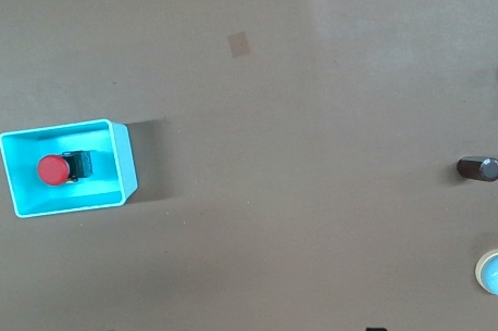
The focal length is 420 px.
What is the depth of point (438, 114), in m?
0.57
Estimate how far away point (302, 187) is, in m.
0.59
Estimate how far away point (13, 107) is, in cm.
58.1
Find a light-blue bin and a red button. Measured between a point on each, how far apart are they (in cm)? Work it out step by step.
Light-blue bin: at (108, 187), depth ≈ 59.4 cm
Red button: at (52, 169), depth ≈ 51.3 cm
Difference in the image plane ≈ 4.3 cm
Depth difference = 59.4 − 51.3 = 8.1 cm
Total distance = √(difference in the image plane² + depth difference²) = √(4.3² + 8.1²) = 9.2 cm
